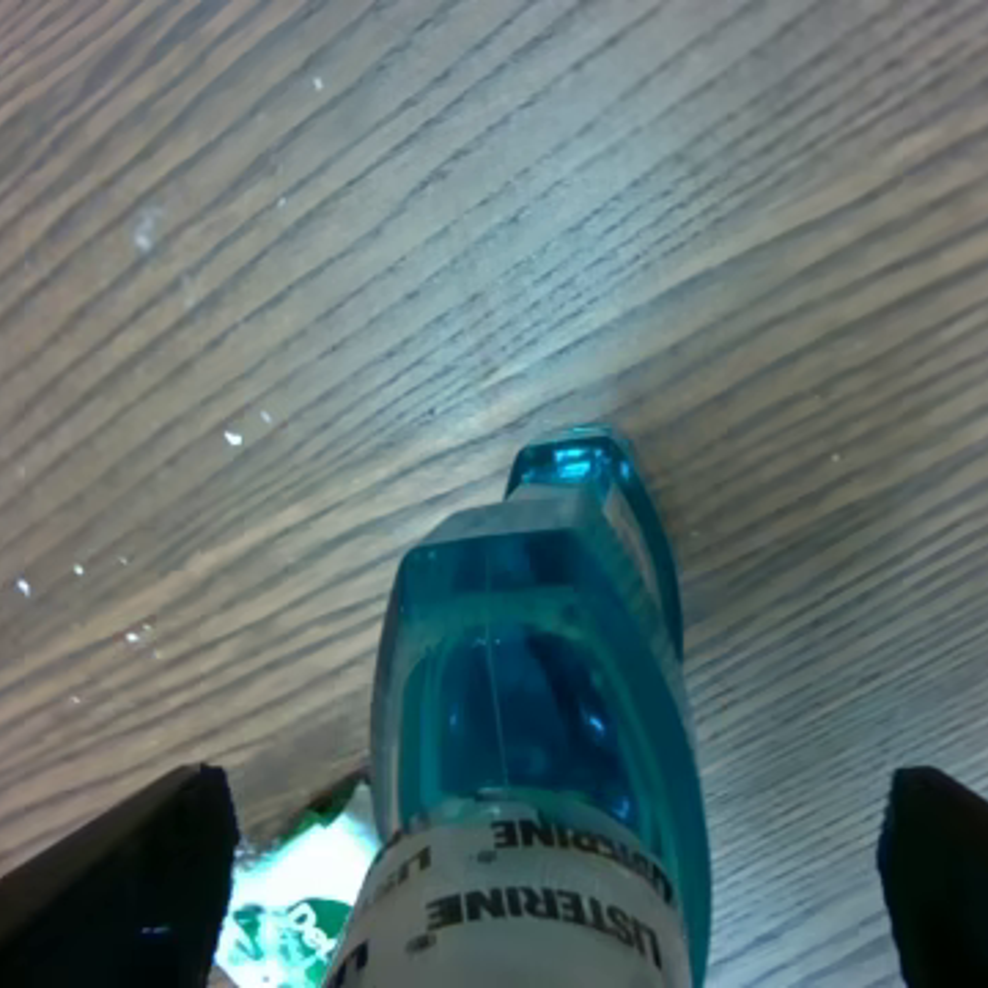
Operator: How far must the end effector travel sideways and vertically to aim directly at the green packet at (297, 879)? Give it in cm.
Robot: left 6.1 centimetres and down 10.7 centimetres
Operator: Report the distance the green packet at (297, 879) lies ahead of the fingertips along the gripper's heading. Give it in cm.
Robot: 8.7 centimetres
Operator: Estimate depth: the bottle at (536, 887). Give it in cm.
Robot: 6.6 centimetres
